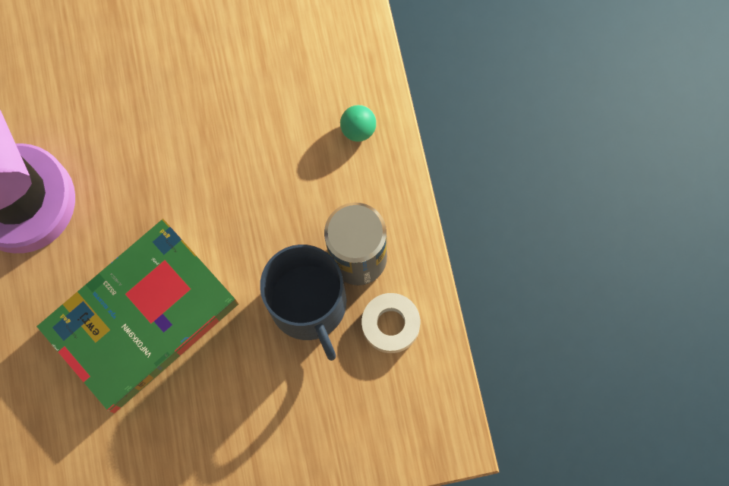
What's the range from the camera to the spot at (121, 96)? Close to 1.37 m.
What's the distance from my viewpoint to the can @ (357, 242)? It's 1.19 m away.
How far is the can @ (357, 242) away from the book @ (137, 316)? It comes to 0.27 m.
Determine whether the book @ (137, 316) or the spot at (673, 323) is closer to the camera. It looks like the book @ (137, 316) is nearer.
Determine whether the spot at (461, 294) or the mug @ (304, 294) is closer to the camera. The mug @ (304, 294) is nearer the lens.
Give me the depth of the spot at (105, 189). Maybe 1.34 m.
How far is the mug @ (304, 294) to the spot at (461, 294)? That's roughly 0.82 m.
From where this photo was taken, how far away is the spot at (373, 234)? Approximately 1.19 m.
